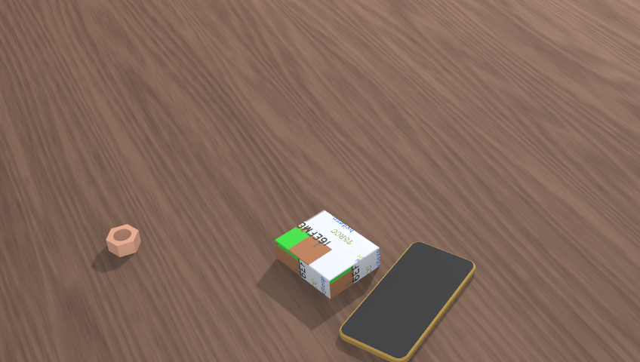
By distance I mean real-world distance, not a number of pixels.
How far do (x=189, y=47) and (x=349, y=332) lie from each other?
2.080 ft

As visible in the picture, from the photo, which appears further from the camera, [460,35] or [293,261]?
[460,35]

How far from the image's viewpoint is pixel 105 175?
1163 millimetres

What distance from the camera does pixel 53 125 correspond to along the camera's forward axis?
1258 mm

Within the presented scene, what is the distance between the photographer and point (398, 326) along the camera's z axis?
92.4cm

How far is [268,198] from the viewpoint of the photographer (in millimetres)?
1107

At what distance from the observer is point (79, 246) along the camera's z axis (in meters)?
1.061

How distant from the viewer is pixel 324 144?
1.186 metres

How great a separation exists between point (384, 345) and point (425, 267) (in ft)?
0.385

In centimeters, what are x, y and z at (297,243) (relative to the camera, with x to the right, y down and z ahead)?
(-2.4, 6.7, 100.0)

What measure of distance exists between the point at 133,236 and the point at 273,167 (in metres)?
0.204

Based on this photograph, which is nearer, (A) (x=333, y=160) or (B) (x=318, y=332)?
(B) (x=318, y=332)

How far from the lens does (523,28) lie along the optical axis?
138.4cm

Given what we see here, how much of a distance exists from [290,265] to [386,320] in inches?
5.19

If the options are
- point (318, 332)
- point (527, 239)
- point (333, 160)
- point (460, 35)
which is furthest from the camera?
point (460, 35)

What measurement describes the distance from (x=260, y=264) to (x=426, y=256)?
0.593ft

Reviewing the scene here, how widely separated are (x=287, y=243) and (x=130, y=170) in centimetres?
27.5

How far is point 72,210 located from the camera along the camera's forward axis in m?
1.112

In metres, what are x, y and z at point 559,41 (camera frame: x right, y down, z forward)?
(0.345, -0.202, 1.349)

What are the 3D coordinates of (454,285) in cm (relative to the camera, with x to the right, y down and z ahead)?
(13.9, 10.8, 96.3)

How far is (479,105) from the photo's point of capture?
1.232 metres

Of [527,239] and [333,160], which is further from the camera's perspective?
[333,160]

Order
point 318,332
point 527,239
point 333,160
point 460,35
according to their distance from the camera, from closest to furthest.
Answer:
point 318,332 < point 527,239 < point 333,160 < point 460,35
